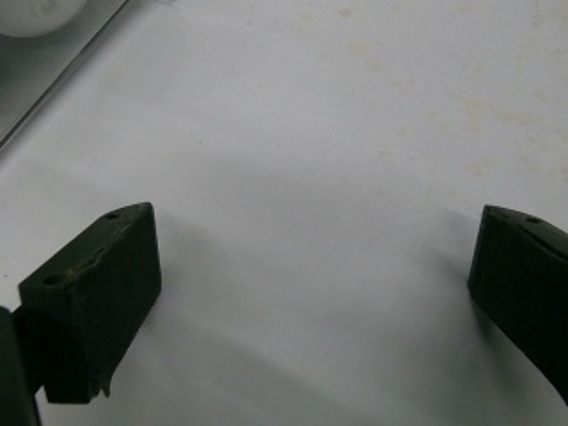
### Next: the spot at pixel (295,77) or the spot at pixel (247,378), which is closer to the camera? Answer in a sentence.
The spot at pixel (247,378) is nearer the lens.

### If I drew a straight line from the spot at pixel (247,378) to the spot at pixel (519,327), how long would it be? Give it in cm. Tell me briefly.
About 8.3 cm.

### How far into the scene is the spot at pixel (528,277), counting from the camera? Give it in cm. Tell me briefly.
Maybe 8.4 cm.

### What is the distance between the camera and the spot at pixel (7,100)? Give it in cm. Tell me briefly.
16.7 cm or so.

### Between the spot at pixel (268,220) and the spot at pixel (528,277), how far is it? Give it in cm. Answer in a sentence.
I get 8.9 cm.

### Could you work out the distance between the spot at pixel (565,384) and the spot at pixel (295,77)? Give it in cm. Tell me briefly.
Roughly 14.7 cm in a straight line.

### At what distance from the camera does the spot at pixel (519,327) appear? Give it in cm. Tell me briefly.
8.7 cm.

### what depth is the spot at pixel (565,384) at
Give it in cm. Tell me briefly.
Somewhere near 7.5 cm.

